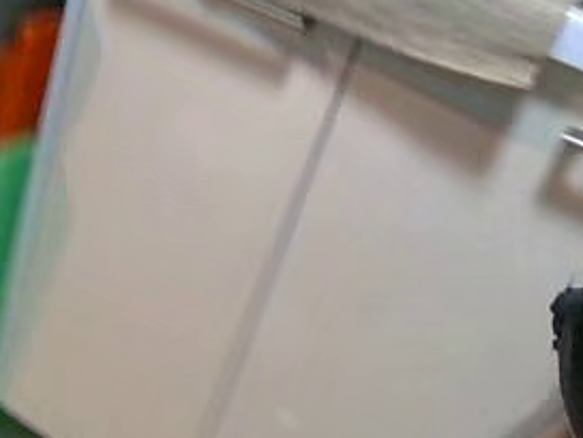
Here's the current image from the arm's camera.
Estimate the camera's range to the surface at (181, 123).
Roughly 84.9 cm.
From this vantage point, how far off is the surface at (496, 121)?
Roughly 73.2 cm.
How far is the surface at (378, 237) from where the picture was taken?
Roughly 80.0 cm.
Less than 40 cm from the camera: is that where the surface at (18, 63) is?
No.
Let me know the depth of the surface at (146, 39).
Roughly 83.9 cm.
dist the surface at (146, 39) to the surface at (219, 325)?
Roughly 29.8 cm.
